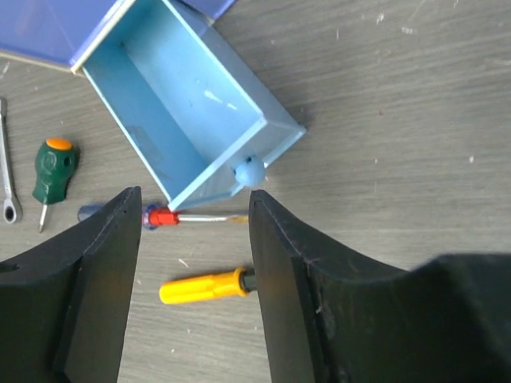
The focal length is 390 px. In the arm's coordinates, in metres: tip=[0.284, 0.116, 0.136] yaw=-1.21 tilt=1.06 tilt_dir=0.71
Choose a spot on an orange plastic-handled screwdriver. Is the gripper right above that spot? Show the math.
Orange plastic-handled screwdriver: at (234, 284)
Spot straight below the gripper: (293, 191)
Gap right in the picture ≈ -0.037 m
Gap up in the picture ≈ -0.062 m
Picture right, in the arm's axes = (cos(yaw), sin(yaw)) = (cos(-1.21), sin(-1.21)) = (0.353, -0.936)
Picture up, in the arm's axes = (-sin(yaw), cos(yaw)) = (0.936, 0.353)
Move = gap right × picture right + gap up × picture up = -0.037 × (0.353, -0.936) + (-0.062) × (0.936, 0.353) = (-0.071, 0.013) m
Target = tip + move = (0.284, 0.116) + (-0.071, 0.013) = (0.213, 0.129) m
Distance to move = √((-0.071)² + 0.013²) = 0.072 m
Lined up (within 0.02 m)? 0.072 ≥ 0.02, so no
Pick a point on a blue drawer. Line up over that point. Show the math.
Blue drawer: at (201, 121)
Spot straight below the gripper: (293, 191)
Gap right in the picture ≈ -0.068 m
Gap up in the picture ≈ 0.052 m
Picture right, in the arm's axes = (cos(yaw), sin(yaw)) = (cos(-1.21), sin(-1.21)) = (0.353, -0.936)
Picture up, in the arm's axes = (-sin(yaw), cos(yaw)) = (0.936, 0.353)
Move = gap right × picture right + gap up × picture up = -0.068 × (0.353, -0.936) + 0.052 × (0.936, 0.353) = (0.025, 0.082) m
Target = tip + move = (0.284, 0.116) + (0.025, 0.082) = (0.309, 0.198) m
Distance to move = √(0.025² + 0.082²) = 0.086 m
Lined up before the move (within 0.02 m)? 0.086 ≥ 0.02, so no
